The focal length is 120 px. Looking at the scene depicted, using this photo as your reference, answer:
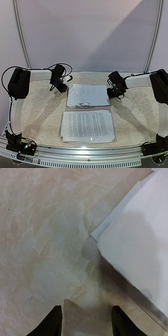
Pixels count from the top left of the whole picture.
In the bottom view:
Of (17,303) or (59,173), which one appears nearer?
(59,173)

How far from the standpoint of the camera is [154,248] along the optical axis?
0.080 m

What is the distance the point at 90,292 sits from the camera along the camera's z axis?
0.100 metres

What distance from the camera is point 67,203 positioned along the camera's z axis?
102 millimetres

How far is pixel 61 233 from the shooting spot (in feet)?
0.343

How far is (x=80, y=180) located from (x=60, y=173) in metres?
0.026

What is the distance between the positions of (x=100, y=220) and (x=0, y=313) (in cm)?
20.2

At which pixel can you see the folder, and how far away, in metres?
[140, 248], 0.083 metres

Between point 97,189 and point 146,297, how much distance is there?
0.102 m

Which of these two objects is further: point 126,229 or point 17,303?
point 17,303

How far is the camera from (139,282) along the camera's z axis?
0.086 meters

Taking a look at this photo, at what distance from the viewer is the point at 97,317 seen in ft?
0.325

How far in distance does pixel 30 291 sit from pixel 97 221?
10.2cm

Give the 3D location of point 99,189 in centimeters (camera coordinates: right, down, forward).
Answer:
(1.3, -5.4, 9.2)

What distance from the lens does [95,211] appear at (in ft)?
0.311

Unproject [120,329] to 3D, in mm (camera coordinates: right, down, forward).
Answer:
(25, 54, 68)

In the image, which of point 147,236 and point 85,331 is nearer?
point 147,236

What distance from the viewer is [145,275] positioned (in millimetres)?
84
